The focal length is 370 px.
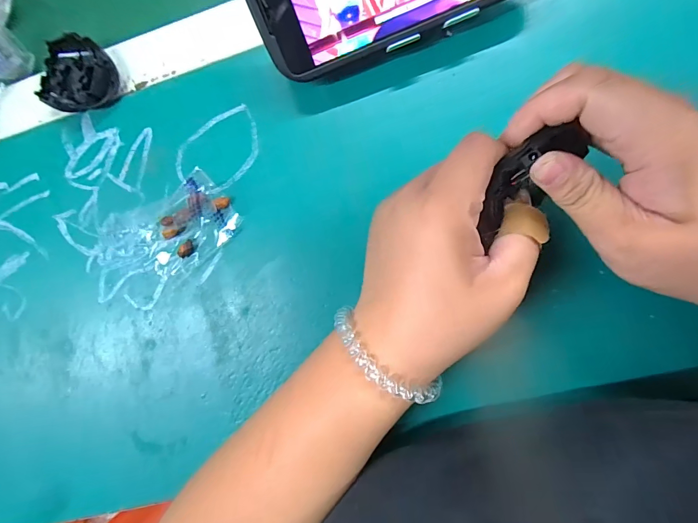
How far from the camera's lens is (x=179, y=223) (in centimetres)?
27.0

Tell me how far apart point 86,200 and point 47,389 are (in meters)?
0.15

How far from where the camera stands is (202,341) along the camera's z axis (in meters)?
0.27

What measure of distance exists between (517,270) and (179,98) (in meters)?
0.26

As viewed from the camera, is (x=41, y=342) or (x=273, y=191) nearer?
(x=273, y=191)

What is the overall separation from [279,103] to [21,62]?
0.21 meters

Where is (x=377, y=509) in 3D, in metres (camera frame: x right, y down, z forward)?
(0.014, 0.120, 0.181)

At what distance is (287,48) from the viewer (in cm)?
23.0

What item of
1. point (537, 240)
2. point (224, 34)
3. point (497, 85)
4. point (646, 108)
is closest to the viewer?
point (646, 108)

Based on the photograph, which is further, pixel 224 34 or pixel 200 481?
pixel 224 34

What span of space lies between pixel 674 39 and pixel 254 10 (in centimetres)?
25.9

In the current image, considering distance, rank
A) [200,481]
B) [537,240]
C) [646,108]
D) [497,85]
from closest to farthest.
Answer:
[646,108] < [537,240] < [200,481] < [497,85]

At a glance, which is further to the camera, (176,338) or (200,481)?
(176,338)

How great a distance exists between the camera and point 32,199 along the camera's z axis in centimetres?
29.0

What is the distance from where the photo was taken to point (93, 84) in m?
0.27

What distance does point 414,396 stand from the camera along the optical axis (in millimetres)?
178

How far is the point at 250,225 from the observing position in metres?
0.26

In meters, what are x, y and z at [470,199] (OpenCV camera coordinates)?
(0.050, -0.026, 0.155)

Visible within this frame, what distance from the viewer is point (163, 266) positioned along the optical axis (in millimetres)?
273

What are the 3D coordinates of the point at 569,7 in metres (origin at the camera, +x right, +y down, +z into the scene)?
(0.141, -0.162, 0.241)

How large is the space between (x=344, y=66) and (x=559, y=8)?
0.468ft

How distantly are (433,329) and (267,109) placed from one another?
0.638 ft

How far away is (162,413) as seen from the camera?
27.4 centimetres
